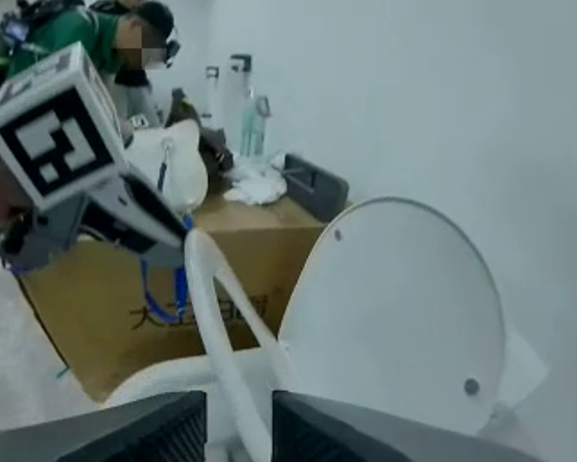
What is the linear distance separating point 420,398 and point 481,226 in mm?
321

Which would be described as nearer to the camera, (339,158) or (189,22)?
(339,158)

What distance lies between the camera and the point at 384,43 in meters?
0.62

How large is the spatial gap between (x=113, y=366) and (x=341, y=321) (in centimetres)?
65.7

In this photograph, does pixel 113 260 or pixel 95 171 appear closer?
pixel 95 171

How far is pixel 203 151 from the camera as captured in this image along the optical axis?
0.68m

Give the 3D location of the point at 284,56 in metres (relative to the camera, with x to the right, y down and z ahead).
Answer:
(0.005, -0.801, 1.159)

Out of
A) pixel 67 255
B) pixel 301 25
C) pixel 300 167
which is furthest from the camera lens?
pixel 301 25

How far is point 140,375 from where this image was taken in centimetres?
46.8

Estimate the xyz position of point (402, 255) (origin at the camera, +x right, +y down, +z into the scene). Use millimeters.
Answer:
(142, 28, 335)

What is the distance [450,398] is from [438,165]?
1.421 ft

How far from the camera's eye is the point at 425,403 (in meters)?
0.26

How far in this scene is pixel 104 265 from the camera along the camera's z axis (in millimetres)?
470

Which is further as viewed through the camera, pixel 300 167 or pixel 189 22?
pixel 189 22

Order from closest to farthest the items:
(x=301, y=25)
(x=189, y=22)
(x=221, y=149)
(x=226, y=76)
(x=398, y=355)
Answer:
(x=398, y=355) → (x=221, y=149) → (x=301, y=25) → (x=226, y=76) → (x=189, y=22)

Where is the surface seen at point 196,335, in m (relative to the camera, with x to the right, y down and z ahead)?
(-0.242, 0.282, 0.663)

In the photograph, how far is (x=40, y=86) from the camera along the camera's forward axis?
0.10m

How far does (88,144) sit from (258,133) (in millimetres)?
857

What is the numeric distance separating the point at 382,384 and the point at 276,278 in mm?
381

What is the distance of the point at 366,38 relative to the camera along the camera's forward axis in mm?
678

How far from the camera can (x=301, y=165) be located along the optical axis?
78.1 cm

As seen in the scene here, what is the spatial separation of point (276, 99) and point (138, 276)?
1066mm

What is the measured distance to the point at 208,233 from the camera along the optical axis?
0.53m
